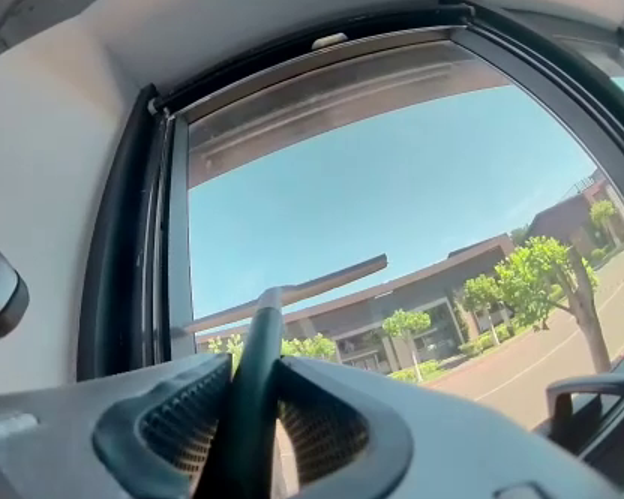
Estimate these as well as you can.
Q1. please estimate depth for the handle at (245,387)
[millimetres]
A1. 95 millimetres

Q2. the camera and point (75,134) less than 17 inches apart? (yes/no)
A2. yes

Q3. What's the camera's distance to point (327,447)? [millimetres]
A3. 75 millimetres

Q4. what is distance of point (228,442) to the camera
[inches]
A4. 2.9 inches

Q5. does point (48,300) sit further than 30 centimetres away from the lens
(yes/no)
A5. no

